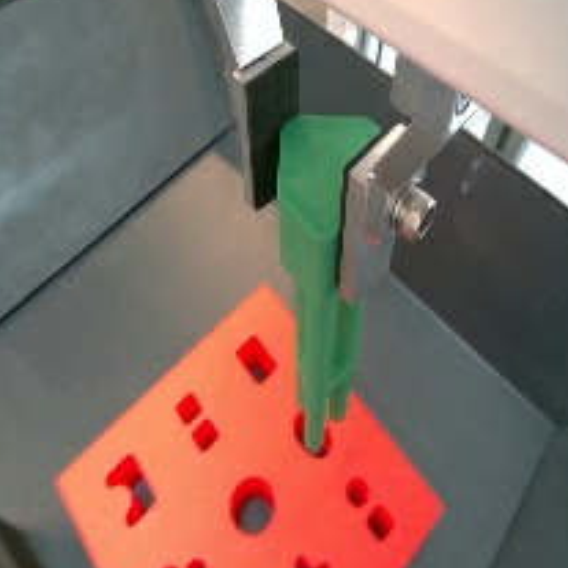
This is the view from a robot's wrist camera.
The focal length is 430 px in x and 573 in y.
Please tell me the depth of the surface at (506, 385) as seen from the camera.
446 mm
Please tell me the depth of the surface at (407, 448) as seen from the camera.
416 mm
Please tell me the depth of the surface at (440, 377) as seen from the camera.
450 mm
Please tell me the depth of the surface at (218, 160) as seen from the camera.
585 mm
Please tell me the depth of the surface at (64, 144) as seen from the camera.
503 mm
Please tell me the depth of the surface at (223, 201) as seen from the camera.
554 mm
